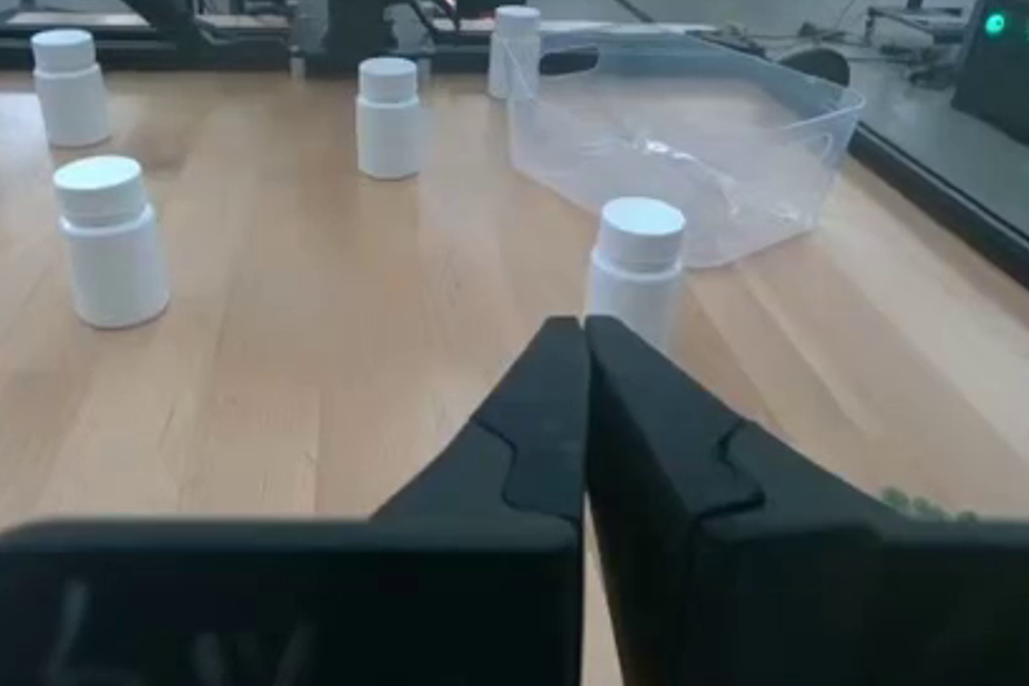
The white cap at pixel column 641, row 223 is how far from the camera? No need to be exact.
0.34 m

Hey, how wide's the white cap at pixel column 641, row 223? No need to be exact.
0.03 m

